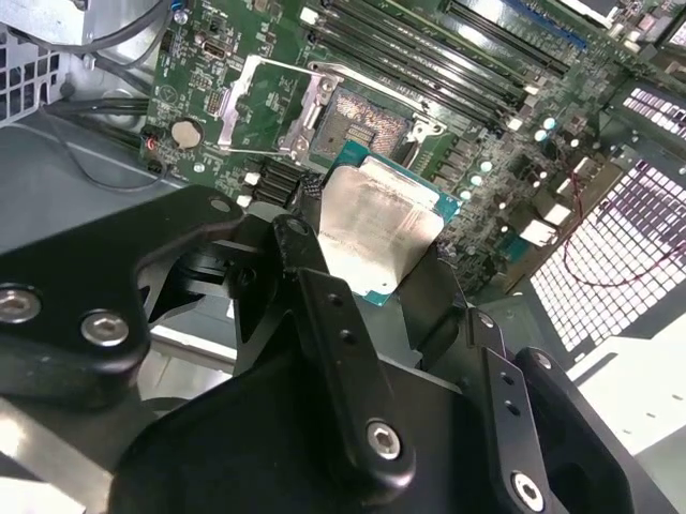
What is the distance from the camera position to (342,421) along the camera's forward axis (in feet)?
0.202

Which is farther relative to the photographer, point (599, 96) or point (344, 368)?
point (599, 96)

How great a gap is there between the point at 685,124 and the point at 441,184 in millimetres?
145

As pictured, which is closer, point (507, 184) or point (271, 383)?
point (271, 383)

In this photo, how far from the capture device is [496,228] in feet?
1.130

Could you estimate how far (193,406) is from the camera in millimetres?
63

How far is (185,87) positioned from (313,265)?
0.243 m

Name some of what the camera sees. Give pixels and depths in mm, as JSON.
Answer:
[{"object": "cpu cover", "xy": [303, 114], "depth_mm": 286}]

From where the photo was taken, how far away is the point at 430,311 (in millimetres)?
131

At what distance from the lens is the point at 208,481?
0.054 metres

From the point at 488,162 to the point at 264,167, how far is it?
0.531ft

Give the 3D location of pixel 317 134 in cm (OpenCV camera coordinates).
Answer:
(-1.6, -8.5, 29.9)

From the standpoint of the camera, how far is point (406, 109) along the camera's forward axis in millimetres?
290

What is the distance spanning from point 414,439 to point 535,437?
25 millimetres

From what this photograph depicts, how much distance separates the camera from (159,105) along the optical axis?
294mm

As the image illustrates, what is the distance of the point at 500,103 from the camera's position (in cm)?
28.4

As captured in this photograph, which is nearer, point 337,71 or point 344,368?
point 344,368

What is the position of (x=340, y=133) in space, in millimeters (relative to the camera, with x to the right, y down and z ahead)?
(0, -86, 299)
